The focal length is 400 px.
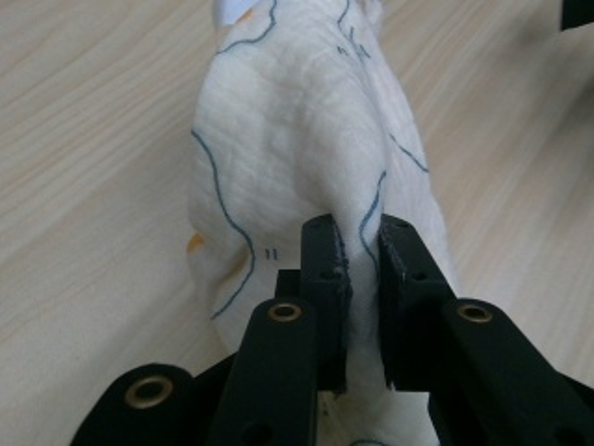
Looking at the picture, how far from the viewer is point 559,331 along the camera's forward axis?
0.617 feet

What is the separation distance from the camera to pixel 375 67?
0.117 meters

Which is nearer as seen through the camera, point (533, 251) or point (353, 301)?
point (353, 301)

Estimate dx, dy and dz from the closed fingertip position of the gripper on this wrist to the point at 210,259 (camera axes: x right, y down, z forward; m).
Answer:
(-0.045, 0.005, 0.024)

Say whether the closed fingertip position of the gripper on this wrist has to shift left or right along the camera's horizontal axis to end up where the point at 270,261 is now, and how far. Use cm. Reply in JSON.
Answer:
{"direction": "left", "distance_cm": 2.4}

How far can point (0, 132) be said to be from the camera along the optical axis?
18.8 centimetres

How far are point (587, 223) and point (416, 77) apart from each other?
127 millimetres

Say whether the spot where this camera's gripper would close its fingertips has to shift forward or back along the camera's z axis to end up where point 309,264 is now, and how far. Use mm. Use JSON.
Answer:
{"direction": "back", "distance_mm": 31}

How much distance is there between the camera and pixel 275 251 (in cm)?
11.6

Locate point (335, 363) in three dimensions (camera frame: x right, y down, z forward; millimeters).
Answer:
(8, 28, 80)

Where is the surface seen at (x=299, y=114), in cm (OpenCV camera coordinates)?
(0.1, -2.6, 9.7)

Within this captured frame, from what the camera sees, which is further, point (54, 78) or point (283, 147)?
point (54, 78)

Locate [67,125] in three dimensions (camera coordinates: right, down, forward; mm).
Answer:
(-107, -46, 194)

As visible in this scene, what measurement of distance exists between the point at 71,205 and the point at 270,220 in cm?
11.6

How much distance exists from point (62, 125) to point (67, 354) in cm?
10.4

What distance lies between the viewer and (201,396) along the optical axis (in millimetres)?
62

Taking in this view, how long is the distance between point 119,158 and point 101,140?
0.013m

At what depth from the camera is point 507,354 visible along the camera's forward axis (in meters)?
0.059

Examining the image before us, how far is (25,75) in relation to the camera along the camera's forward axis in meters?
0.200

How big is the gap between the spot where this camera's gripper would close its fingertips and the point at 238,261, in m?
0.037

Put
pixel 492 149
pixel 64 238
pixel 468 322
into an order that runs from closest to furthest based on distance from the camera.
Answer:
pixel 468 322 < pixel 64 238 < pixel 492 149

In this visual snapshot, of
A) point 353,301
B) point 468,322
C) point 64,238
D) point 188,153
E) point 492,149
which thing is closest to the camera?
point 468,322

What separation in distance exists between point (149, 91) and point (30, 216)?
0.080 metres

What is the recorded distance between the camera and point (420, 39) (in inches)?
9.68

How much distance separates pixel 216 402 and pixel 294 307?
0.064 feet

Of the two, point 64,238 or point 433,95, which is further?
point 433,95

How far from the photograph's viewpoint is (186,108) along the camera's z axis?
206 mm
